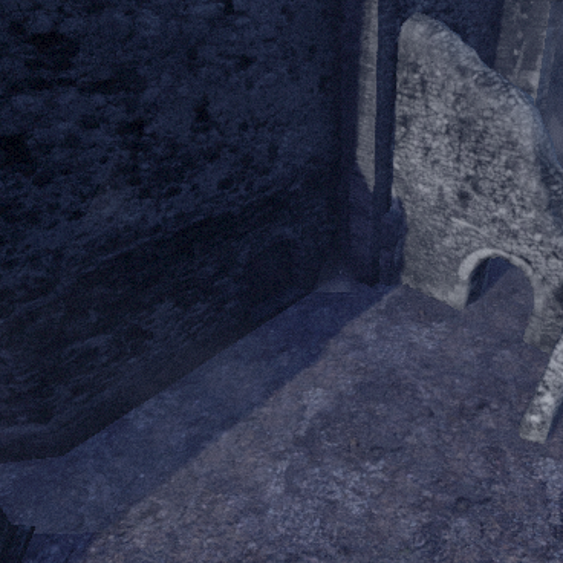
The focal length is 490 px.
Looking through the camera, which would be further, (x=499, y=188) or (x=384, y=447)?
(x=499, y=188)

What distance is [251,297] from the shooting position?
9155 mm

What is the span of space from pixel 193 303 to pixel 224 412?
1.70 m

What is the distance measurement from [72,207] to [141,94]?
1532 millimetres

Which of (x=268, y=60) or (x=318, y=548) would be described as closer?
(x=318, y=548)

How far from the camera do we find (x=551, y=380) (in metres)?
5.90

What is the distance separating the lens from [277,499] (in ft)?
19.4

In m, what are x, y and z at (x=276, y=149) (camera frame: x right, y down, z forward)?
(-0.04, -2.04, 7.79)

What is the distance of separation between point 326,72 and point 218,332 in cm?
457

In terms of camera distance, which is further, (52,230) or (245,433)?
(245,433)

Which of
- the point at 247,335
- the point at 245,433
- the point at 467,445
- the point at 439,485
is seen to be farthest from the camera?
the point at 247,335

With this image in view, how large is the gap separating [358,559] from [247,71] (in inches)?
247

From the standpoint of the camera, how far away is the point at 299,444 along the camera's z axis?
6.59 meters

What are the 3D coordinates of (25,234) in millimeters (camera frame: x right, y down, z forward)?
(-2725, -482, 5654)

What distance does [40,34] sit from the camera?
203 inches

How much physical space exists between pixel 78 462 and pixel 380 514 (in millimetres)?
4037

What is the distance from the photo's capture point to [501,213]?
24.5 feet

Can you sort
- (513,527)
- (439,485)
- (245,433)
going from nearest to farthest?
(513,527) → (439,485) → (245,433)

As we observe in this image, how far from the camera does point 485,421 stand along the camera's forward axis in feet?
21.5

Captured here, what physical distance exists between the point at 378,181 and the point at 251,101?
2.79 m

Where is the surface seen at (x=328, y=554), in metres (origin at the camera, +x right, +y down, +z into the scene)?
(0.53, 3.03, 5.24)

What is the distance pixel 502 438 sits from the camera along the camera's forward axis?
6.29 meters

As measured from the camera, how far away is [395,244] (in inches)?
366
